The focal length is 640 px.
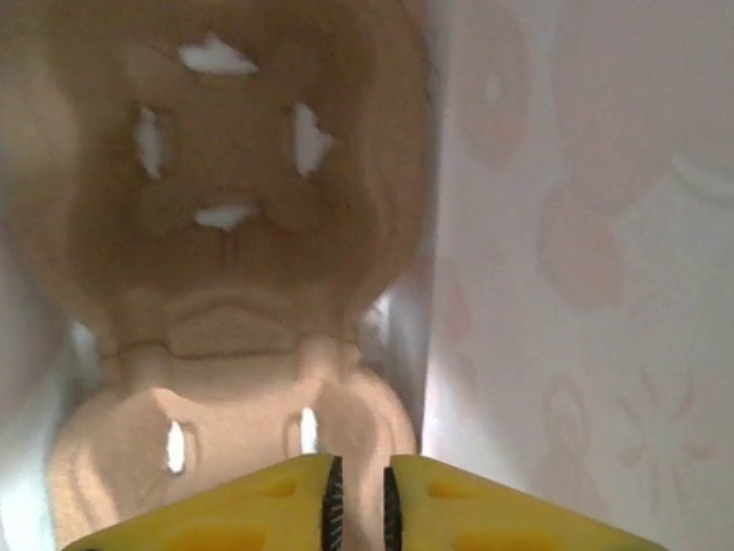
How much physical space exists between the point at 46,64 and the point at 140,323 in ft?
0.207

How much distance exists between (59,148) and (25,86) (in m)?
0.015

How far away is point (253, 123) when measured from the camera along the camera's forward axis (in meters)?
0.163

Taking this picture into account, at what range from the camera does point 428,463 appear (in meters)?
0.086

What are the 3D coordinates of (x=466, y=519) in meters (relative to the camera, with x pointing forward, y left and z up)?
(0.071, -0.011, -0.027)

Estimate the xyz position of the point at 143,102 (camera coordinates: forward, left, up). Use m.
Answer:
(0.155, 0.056, 0.043)

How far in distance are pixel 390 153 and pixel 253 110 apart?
4.0cm

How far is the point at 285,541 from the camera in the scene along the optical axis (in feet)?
0.217

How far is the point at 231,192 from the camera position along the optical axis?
166mm

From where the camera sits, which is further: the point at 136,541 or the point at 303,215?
the point at 303,215

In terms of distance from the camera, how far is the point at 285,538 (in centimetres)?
6.7

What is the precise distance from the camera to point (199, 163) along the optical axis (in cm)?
16.4

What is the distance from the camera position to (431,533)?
0.068 m

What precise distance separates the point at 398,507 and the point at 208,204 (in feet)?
0.362

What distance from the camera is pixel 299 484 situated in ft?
0.261

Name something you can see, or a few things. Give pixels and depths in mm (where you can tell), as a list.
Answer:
- paper bag [649,187]
- brown cup carrier [215,138]: 163 mm
